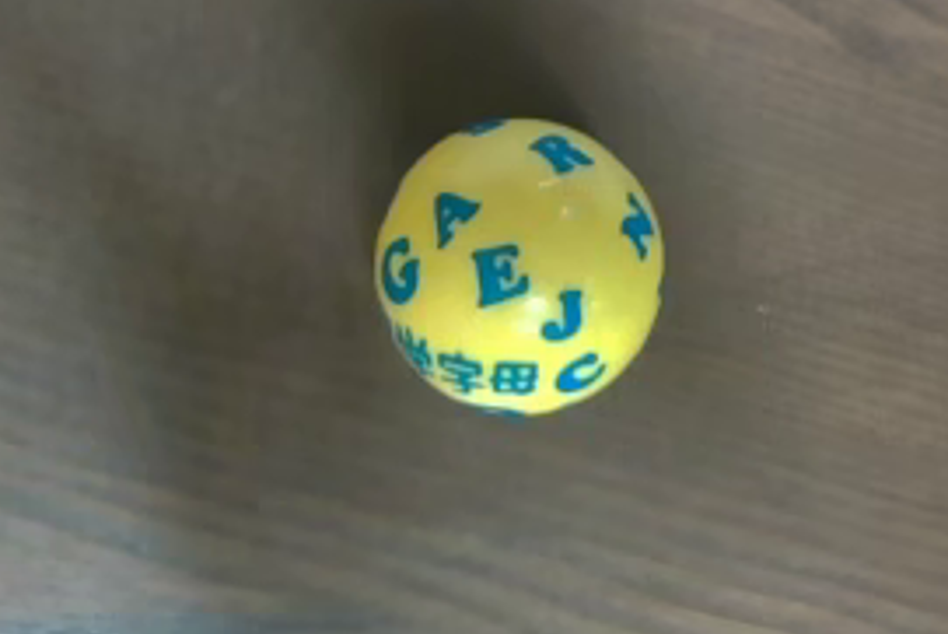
Measured across, the smooth yellow ball comes to 2.4 inches.
The camera depth at the smooth yellow ball is 9.1 inches.
